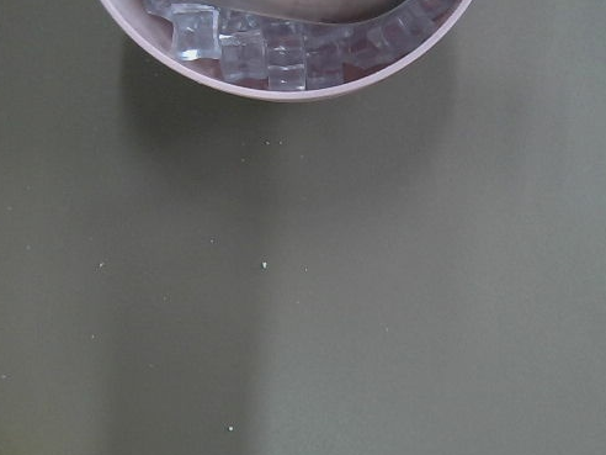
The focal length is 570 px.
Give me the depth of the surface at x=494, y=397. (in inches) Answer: 13.4 inches
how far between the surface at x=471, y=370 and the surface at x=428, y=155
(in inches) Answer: 5.2 inches
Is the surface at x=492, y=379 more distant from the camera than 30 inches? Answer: no
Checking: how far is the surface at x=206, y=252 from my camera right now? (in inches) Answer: 13.8 inches
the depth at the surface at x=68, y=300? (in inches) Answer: 13.9 inches
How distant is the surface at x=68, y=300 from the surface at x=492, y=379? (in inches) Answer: 10.2 inches
